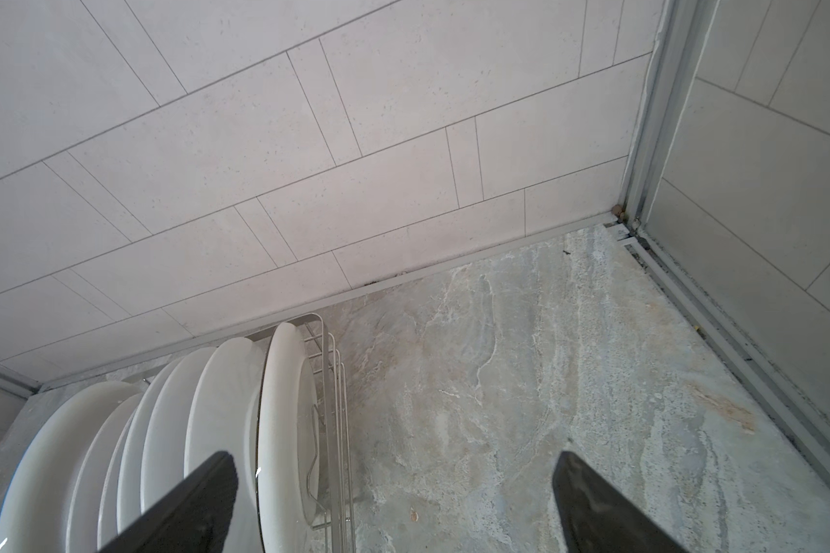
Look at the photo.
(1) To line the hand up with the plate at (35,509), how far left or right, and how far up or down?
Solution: Left: 26.7 centimeters / down: 16.8 centimeters.
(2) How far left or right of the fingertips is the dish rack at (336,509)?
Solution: Left: 4.9 centimeters.
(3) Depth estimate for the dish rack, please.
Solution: 34.9 centimeters.
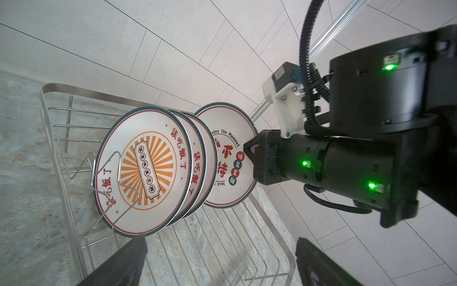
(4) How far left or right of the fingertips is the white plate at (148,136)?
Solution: Left: 11.4 centimeters.
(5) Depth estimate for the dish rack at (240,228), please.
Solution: 44.2 centimeters.
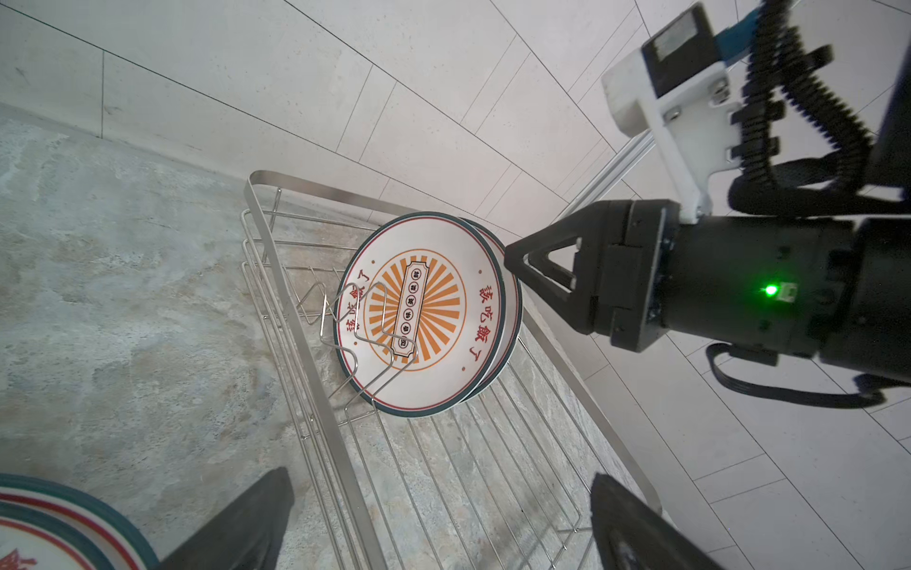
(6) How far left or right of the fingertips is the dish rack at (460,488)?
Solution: Right: 2.4 centimeters.
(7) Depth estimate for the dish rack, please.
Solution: 33.1 centimeters.
